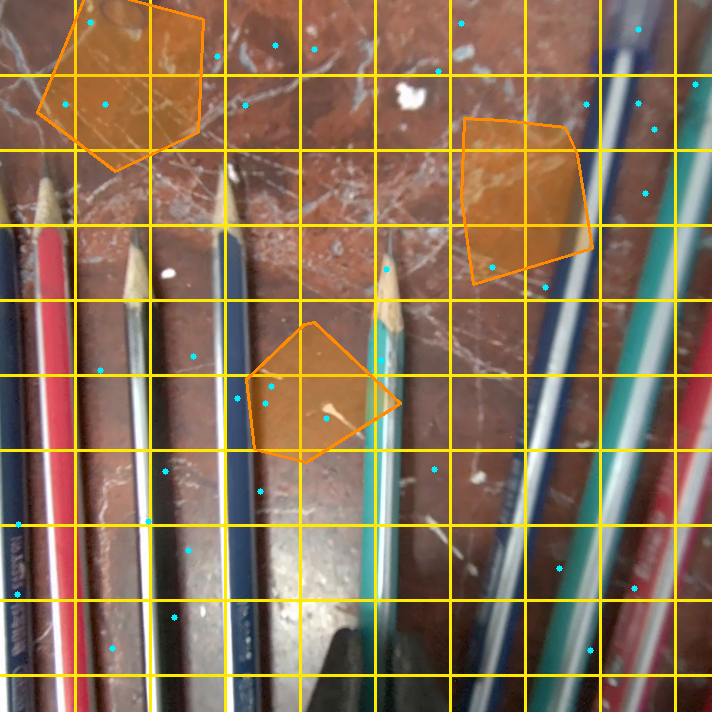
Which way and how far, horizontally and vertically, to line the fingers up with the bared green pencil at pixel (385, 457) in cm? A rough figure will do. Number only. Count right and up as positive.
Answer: (0, 3)
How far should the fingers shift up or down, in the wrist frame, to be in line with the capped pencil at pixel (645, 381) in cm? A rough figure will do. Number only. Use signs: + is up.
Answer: 5
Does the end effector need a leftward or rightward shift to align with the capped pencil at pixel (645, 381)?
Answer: right
